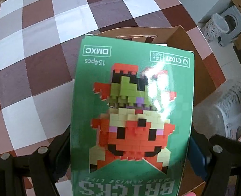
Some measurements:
A string stretched from the surface at <49, 15> to the green brick box at <132, 123> would measure 41.3 cm.
A string stretched from the surface at <20, 65> to the surface at <141, 136> would measure 36.5 cm.
A string stretched from the surface at <89, 56> to the surface at <224, 6> would measure 176.1 cm.
A string stretched from the surface at <234, 6> to the surface at <56, 3> would measure 166.1 cm.
Comparing the green brick box at <132, 123> and the surface at <20, 65>, the smaller distance from the camera belongs to the green brick box at <132, 123>.
